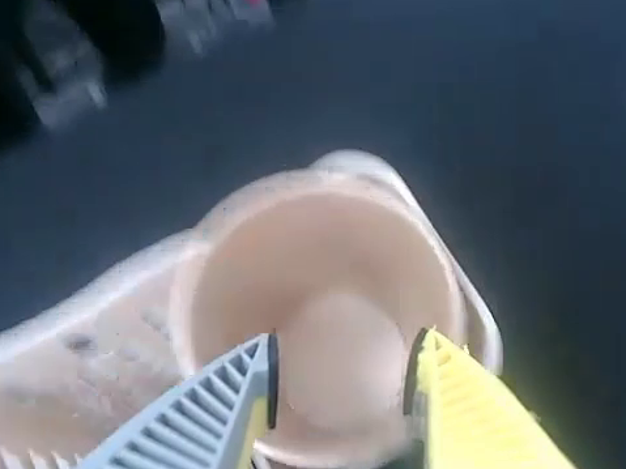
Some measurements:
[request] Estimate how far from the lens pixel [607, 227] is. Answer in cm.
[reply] About 34cm.
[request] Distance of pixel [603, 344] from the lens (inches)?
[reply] Looks like 13in.
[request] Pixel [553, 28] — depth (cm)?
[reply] That's 40cm.
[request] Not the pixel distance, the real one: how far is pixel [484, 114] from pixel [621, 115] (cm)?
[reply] Approximately 8cm.
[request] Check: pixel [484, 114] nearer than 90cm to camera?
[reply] Yes
